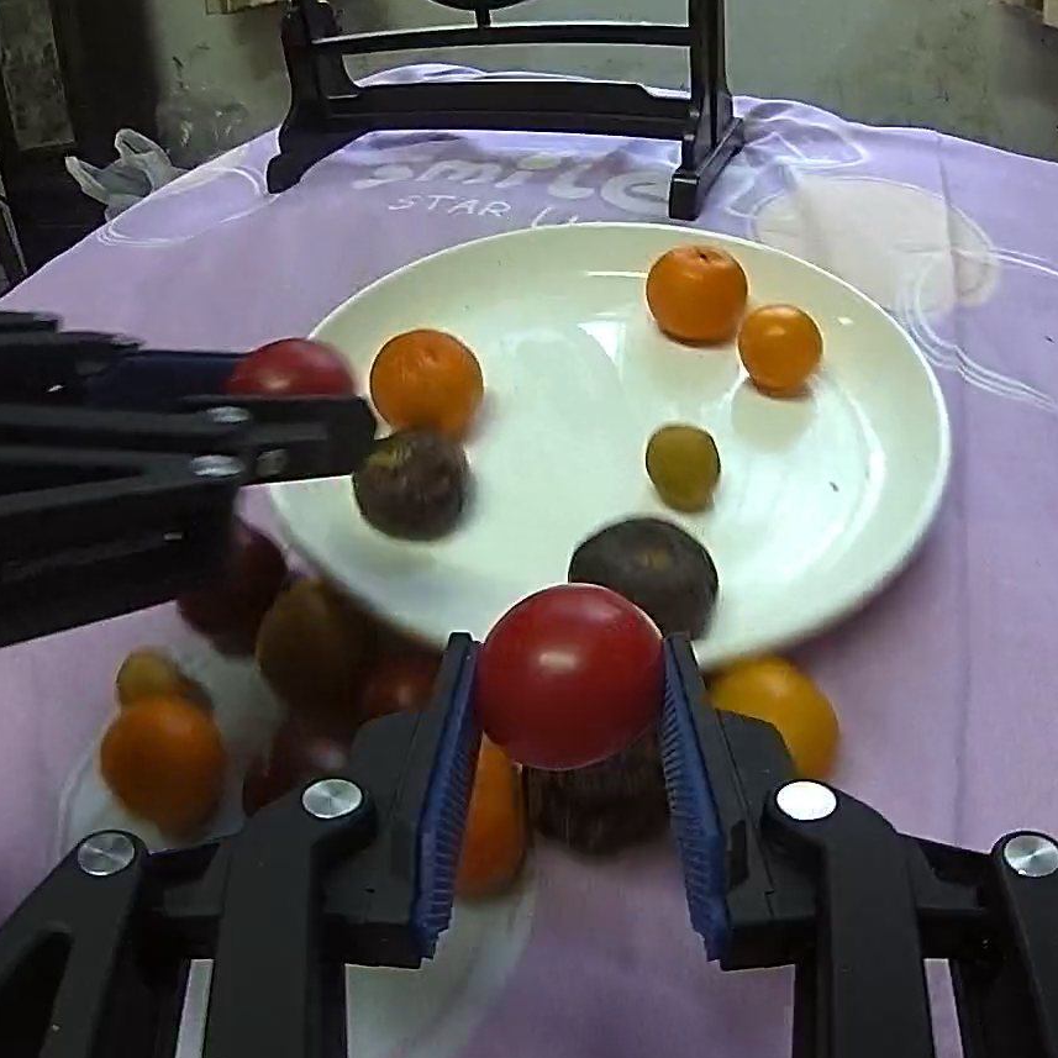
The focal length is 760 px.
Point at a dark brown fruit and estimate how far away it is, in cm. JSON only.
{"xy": [652, 562], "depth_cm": 21.5}
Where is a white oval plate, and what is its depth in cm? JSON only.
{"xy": [830, 489], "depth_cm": 26.6}
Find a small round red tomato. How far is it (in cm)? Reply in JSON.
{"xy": [295, 367], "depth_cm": 16.6}
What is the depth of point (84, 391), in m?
0.142
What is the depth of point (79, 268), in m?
0.474
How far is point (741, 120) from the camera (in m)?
0.544
